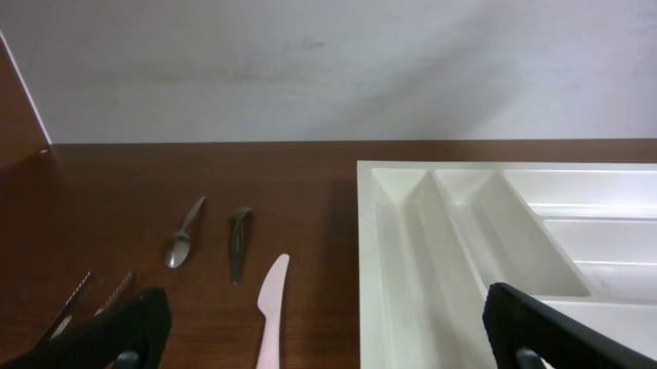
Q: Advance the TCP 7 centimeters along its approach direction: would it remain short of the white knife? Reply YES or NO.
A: YES
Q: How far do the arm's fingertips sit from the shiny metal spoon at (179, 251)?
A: About 30.6 centimeters
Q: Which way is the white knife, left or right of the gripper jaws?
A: Left
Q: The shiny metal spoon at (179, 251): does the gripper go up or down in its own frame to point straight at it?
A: Down
